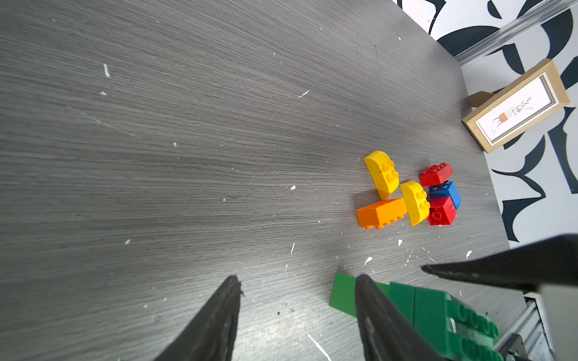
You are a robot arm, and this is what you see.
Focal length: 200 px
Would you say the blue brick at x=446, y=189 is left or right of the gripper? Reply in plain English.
The side of the gripper that the blue brick at x=446, y=189 is on is the right.
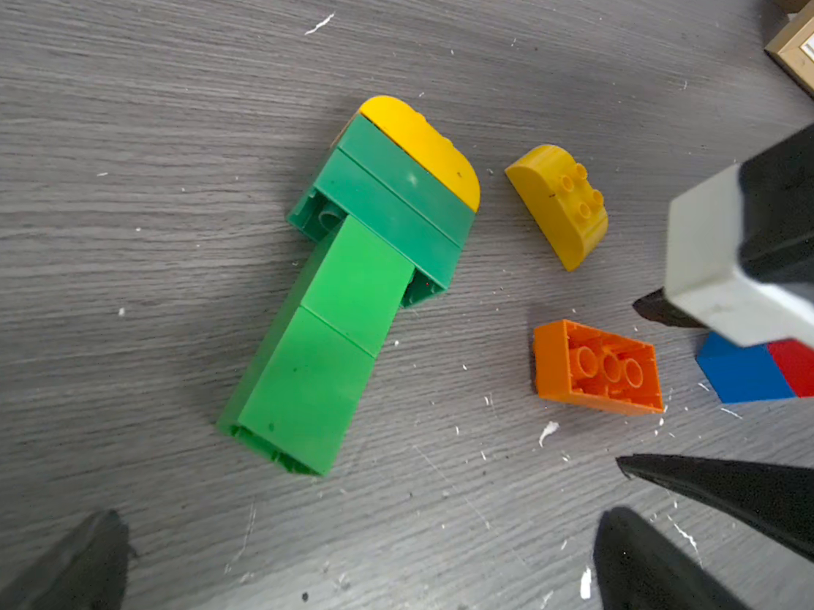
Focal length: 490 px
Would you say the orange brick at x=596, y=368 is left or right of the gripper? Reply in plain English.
The side of the gripper that the orange brick at x=596, y=368 is on is the right.
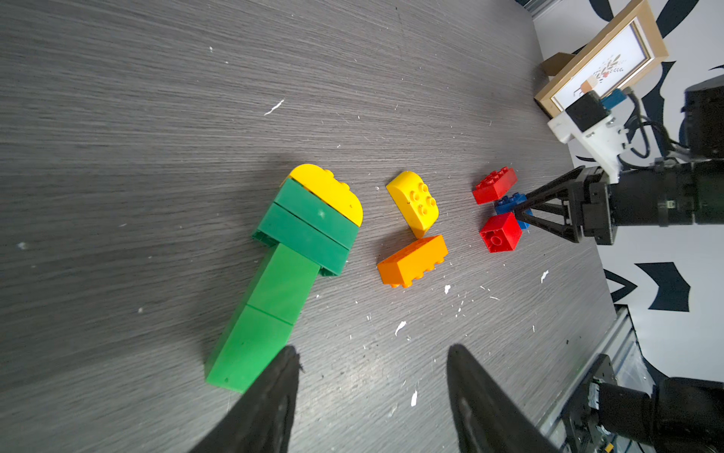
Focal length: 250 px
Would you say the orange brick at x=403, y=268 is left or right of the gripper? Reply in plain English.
The side of the gripper that the orange brick at x=403, y=268 is on is the right.
